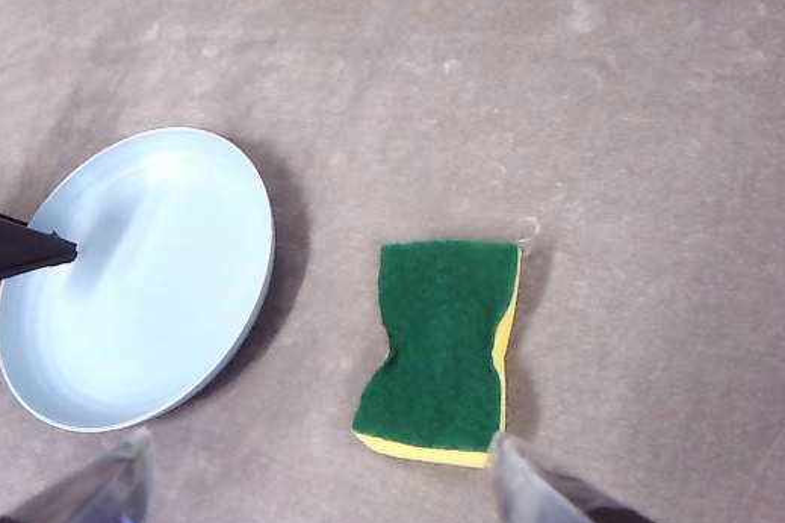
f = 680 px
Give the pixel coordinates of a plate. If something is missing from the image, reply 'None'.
155,286
